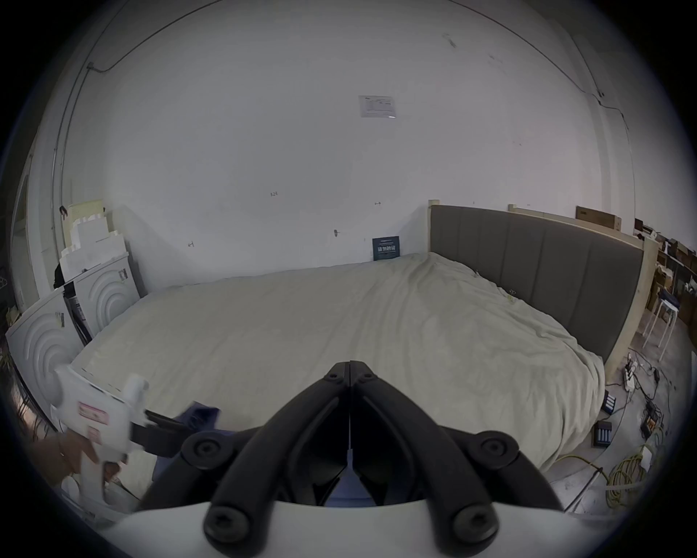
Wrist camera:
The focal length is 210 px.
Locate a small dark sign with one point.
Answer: (385, 247)
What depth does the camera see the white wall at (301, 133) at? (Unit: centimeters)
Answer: 99.4 cm
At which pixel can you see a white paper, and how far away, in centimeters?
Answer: (378, 106), 97.7 cm
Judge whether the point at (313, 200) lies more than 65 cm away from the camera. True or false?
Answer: true
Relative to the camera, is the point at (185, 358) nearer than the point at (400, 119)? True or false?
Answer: true
